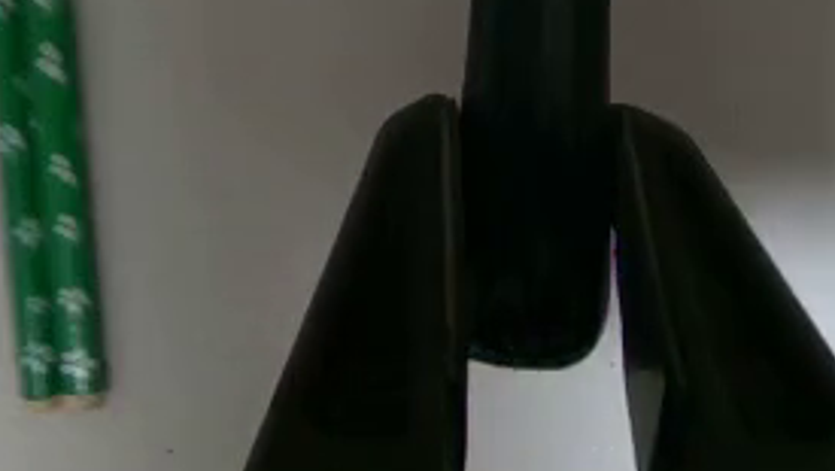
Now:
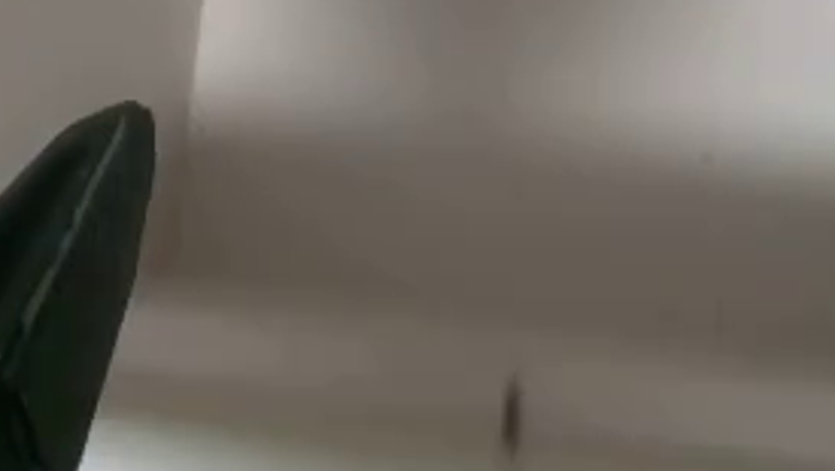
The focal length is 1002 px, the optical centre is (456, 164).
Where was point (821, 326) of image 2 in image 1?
out of view
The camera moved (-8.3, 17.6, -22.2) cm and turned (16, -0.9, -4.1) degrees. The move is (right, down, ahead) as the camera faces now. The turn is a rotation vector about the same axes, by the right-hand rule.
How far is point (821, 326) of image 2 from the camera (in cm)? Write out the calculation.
Match in image 1: out of view, so can't triangulate
Estimated depth ≈ 37.8 cm
